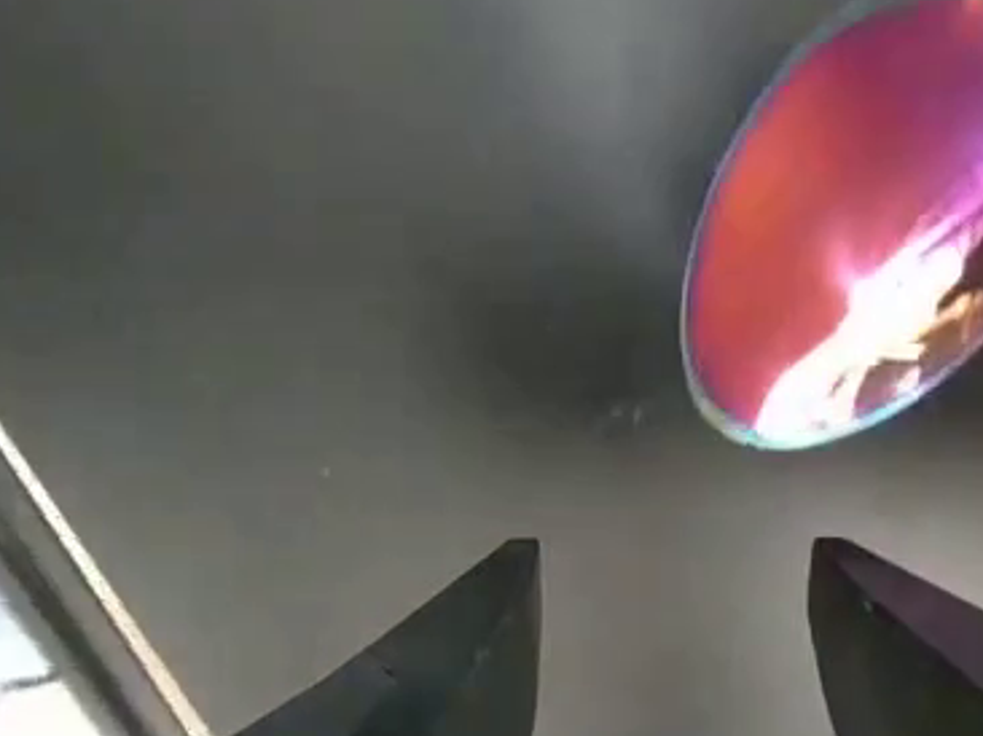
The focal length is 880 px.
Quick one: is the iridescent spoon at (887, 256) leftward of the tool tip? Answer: Nope
